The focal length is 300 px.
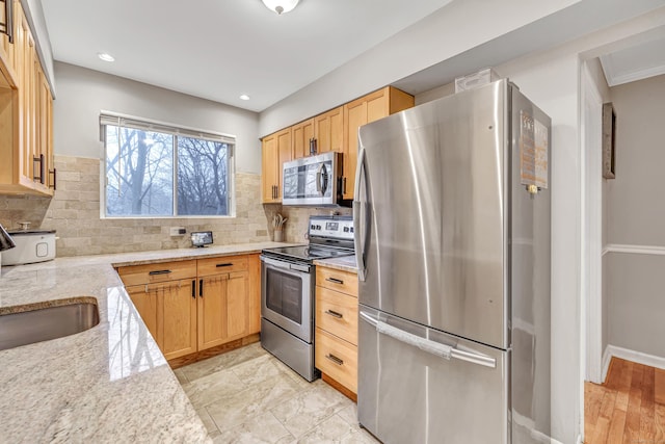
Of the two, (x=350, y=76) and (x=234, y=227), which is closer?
(x=350, y=76)

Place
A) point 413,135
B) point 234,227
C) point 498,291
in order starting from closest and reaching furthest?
point 498,291, point 413,135, point 234,227

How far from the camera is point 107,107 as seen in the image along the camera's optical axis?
269cm

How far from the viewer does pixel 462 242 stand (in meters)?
1.32

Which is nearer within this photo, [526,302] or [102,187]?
[526,302]

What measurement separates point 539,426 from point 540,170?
128cm

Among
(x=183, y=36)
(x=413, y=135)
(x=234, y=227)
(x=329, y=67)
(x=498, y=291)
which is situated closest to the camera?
(x=498, y=291)

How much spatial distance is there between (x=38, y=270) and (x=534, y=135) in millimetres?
2949

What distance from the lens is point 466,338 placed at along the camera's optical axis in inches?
52.4

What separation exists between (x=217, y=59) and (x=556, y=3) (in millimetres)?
2245

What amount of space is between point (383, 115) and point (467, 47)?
0.68m

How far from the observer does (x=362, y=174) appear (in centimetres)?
179

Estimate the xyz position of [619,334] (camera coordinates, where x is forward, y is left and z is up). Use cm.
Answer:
(262, -250, -98)

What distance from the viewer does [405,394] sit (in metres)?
1.57

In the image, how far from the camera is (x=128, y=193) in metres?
2.88

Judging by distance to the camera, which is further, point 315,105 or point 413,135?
point 315,105

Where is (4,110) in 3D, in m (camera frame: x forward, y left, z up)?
(1.38, 1.50, 0.51)

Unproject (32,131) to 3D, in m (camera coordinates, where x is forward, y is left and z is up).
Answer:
(1.70, 1.70, 0.51)

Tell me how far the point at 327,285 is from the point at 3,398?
5.72ft

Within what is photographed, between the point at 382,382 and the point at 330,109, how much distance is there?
7.13ft

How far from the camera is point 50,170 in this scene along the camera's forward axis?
2320 millimetres

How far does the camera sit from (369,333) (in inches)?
70.6

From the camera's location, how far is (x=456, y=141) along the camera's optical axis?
4.41 ft
